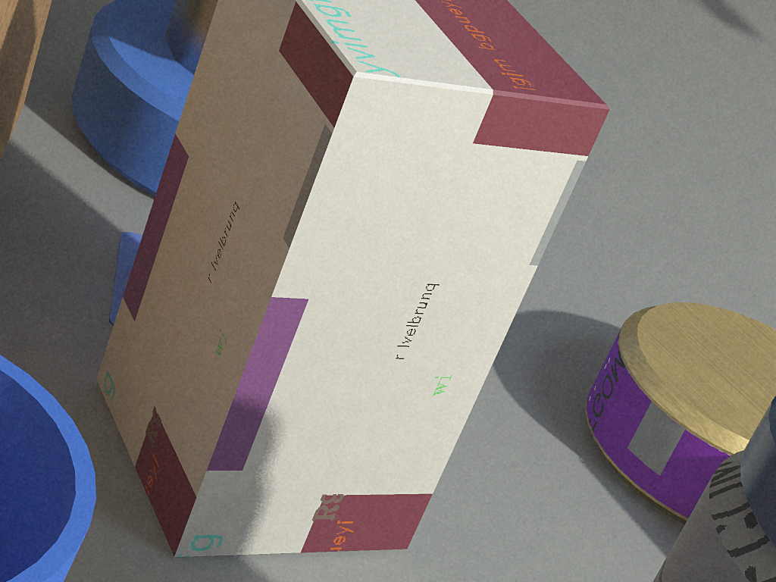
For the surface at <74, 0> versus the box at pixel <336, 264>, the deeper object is the surface at <74, 0>.
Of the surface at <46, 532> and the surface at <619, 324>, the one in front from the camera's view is the surface at <46, 532>.
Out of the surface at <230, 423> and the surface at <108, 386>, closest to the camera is the surface at <230, 423>.
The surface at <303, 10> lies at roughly 37.3 centimeters from the camera.
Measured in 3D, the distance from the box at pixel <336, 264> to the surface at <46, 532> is 13.8 centimeters.
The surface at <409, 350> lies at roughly 40.7 centimeters from the camera.
